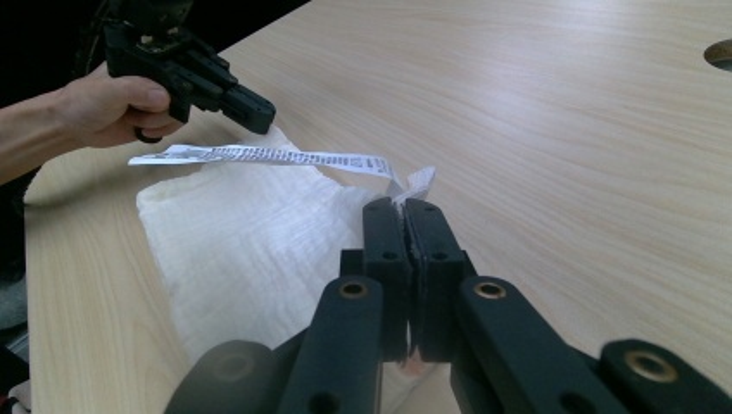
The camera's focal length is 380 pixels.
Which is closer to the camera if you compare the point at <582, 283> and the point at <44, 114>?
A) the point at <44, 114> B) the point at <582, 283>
B
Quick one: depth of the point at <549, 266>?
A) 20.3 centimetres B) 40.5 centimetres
A
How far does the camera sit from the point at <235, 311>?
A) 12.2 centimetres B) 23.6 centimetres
B
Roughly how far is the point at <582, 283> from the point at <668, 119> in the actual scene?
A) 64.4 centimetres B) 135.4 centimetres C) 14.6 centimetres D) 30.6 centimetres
C
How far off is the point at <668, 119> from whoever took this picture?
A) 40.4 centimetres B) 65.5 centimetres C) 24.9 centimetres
C
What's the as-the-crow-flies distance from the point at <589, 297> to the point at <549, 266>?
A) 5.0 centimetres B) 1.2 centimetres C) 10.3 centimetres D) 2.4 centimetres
D
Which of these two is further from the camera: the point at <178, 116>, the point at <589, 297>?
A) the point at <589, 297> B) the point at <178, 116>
B
